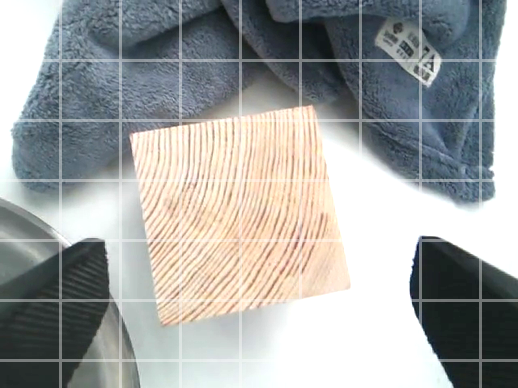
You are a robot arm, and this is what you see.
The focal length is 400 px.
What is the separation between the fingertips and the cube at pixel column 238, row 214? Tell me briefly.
Approximately 4.6cm.
